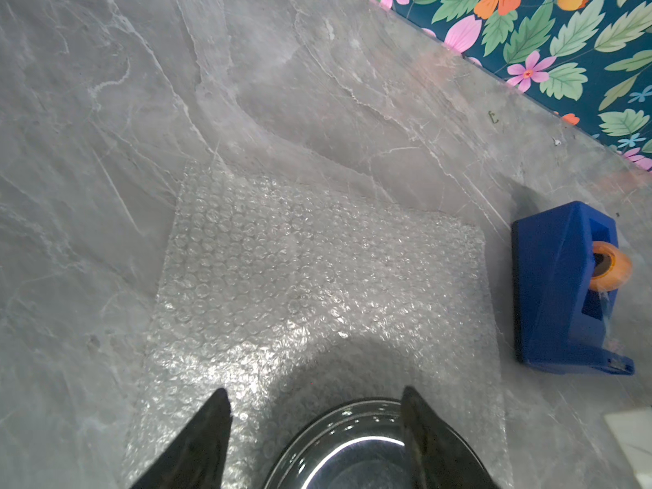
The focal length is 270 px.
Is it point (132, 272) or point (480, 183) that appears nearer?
point (132, 272)

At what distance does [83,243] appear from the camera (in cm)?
17.5

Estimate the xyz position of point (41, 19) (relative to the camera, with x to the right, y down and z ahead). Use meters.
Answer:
(-0.213, -0.158, 0.203)

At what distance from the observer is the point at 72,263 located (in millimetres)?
170

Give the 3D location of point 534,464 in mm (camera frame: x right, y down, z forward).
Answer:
(196, 194, 258)

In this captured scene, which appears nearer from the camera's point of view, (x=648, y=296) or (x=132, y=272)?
(x=132, y=272)

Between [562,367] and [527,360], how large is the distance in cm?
2.9

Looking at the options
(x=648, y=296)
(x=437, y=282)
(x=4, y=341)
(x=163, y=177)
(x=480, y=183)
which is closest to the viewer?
(x=4, y=341)

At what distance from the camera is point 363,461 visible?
0.195 meters

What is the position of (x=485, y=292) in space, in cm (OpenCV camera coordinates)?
(16.6, 4.7, 28.5)

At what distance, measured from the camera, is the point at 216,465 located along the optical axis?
3.15 inches

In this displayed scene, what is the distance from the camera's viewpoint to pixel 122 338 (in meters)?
0.169

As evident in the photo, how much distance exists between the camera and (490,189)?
0.330 metres

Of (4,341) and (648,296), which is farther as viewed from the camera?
(648,296)

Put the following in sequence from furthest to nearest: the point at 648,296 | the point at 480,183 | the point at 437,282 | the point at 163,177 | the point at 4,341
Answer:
the point at 648,296 → the point at 480,183 → the point at 437,282 → the point at 163,177 → the point at 4,341

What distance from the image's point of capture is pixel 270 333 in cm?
19.9

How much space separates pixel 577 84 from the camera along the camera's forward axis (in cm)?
42.5

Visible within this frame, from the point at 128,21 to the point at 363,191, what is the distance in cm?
23.8

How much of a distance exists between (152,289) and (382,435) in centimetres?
18.7

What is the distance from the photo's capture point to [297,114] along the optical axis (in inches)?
10.18

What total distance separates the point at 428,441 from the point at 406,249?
19.8 centimetres

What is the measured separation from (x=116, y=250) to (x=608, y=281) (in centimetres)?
40.8

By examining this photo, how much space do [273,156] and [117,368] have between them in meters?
0.179
